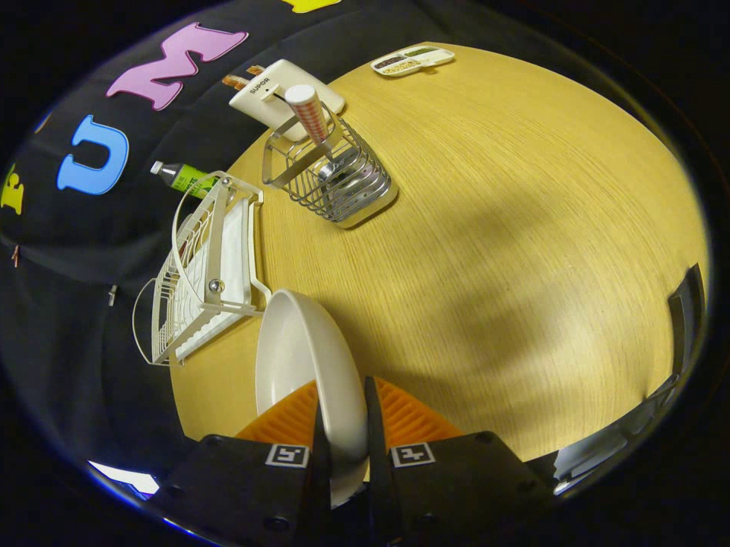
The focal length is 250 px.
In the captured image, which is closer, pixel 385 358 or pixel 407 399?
pixel 407 399

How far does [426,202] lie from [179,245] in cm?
48.3

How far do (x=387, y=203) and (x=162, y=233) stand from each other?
3.143 feet

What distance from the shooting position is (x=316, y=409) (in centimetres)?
9.7

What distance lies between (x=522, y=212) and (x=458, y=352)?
0.380 feet

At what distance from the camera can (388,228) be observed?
0.673 feet

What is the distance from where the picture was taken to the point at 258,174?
0.415 meters

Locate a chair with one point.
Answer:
[687,319]

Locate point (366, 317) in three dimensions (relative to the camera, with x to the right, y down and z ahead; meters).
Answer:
(0.001, 0.040, 0.192)

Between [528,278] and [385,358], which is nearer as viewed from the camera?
[528,278]

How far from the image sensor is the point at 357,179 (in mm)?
184

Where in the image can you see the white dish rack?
[204,273]

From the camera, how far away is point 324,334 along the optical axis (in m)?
0.123

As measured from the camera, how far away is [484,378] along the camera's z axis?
12.8 centimetres

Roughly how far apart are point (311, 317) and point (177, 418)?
1.029 m

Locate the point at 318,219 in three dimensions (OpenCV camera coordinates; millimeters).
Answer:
(-49, -68, 263)

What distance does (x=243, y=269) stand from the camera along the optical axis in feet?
0.941

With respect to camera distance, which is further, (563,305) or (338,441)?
(563,305)

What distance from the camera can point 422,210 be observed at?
7.49 inches
